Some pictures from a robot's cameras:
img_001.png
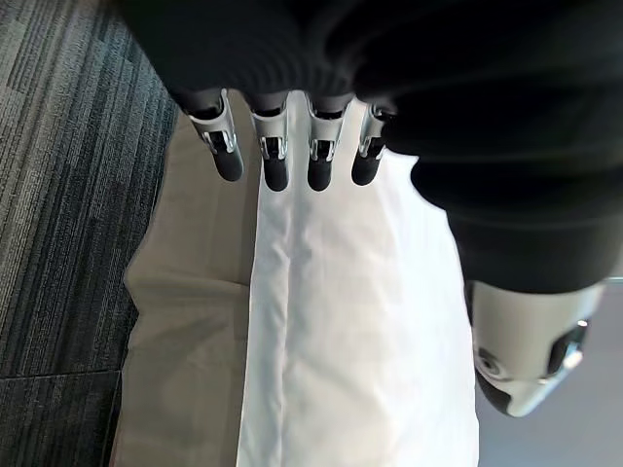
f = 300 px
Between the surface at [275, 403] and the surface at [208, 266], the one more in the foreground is the surface at [275, 403].
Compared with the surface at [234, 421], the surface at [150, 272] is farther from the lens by 8.9 centimeters.
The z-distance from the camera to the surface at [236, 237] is 32.1 centimeters.
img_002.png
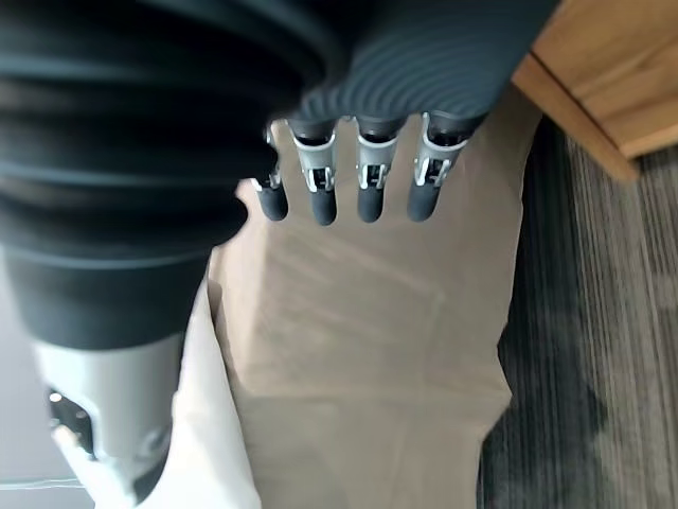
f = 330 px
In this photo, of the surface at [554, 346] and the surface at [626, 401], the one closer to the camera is the surface at [626, 401].
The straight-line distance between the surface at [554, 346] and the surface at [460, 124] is 71.0 centimeters.
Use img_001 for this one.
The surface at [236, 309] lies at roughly 29.5 centimeters from the camera.
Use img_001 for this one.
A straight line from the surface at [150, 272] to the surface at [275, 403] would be 22.2 centimeters long.
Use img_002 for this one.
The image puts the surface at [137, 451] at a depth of 7.1 centimeters.
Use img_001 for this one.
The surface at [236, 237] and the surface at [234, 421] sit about 17.3 centimeters from each other.
